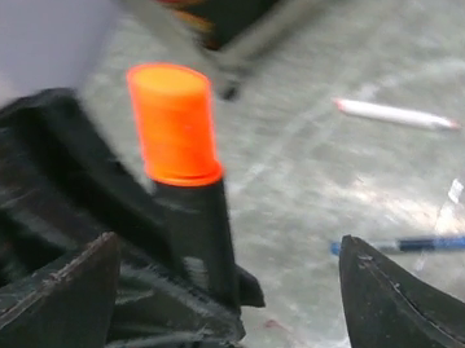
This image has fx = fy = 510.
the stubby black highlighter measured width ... 0.023m
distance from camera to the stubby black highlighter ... 0.148m
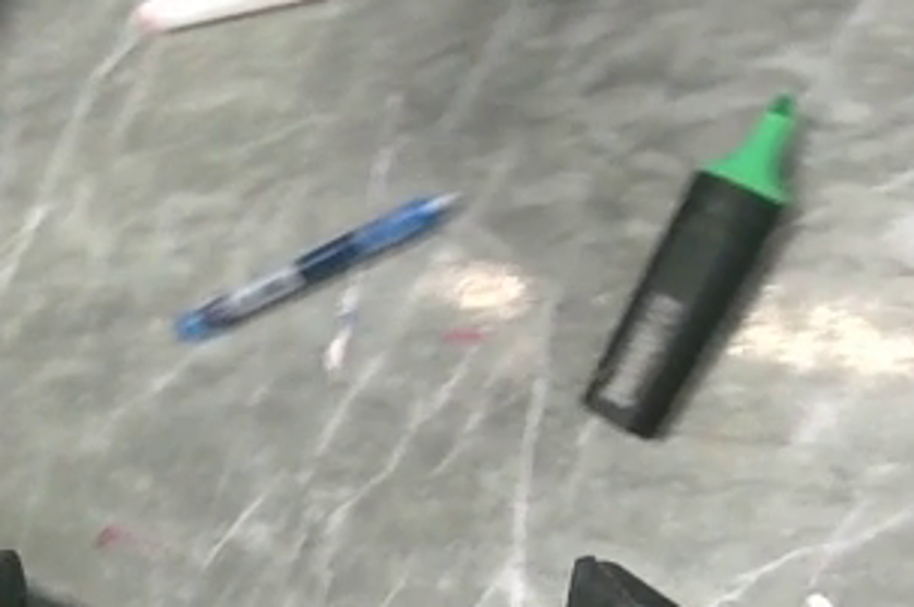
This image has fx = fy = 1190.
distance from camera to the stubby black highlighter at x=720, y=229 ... 0.316m
